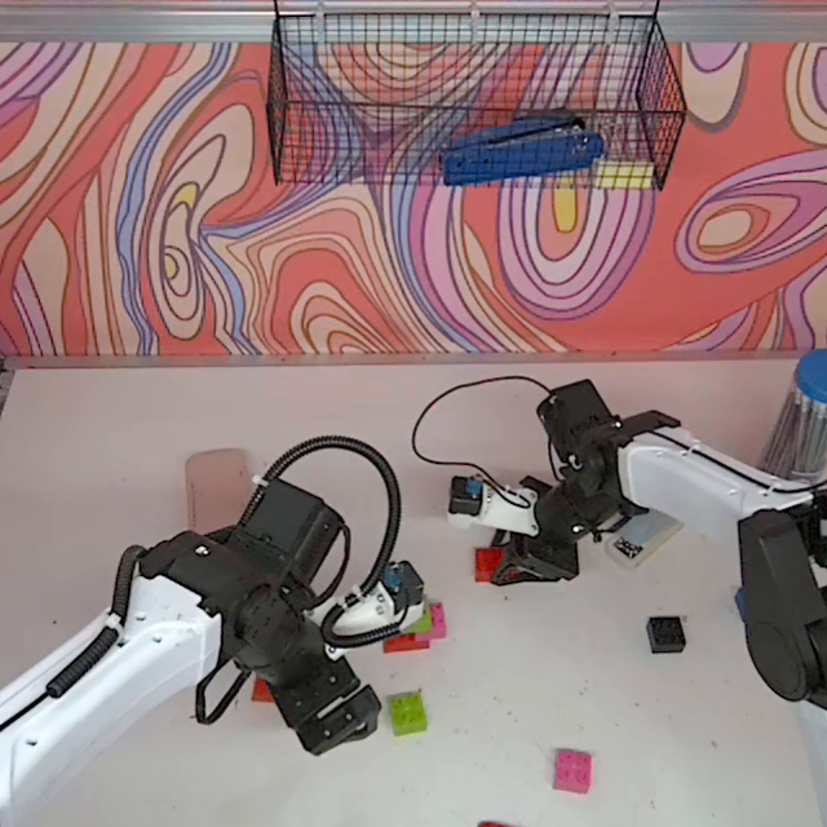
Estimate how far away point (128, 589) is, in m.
0.56
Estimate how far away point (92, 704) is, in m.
0.50
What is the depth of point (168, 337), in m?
1.24
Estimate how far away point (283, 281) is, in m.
1.18
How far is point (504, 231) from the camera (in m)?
1.13
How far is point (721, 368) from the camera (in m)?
1.25
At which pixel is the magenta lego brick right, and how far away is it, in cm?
(573, 770), 87.3 cm
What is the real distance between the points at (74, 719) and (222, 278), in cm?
77.3
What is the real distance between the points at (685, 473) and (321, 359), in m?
0.65
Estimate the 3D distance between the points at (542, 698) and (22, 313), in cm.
79.5
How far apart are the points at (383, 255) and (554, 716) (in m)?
0.57
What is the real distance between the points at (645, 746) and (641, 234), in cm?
59.0
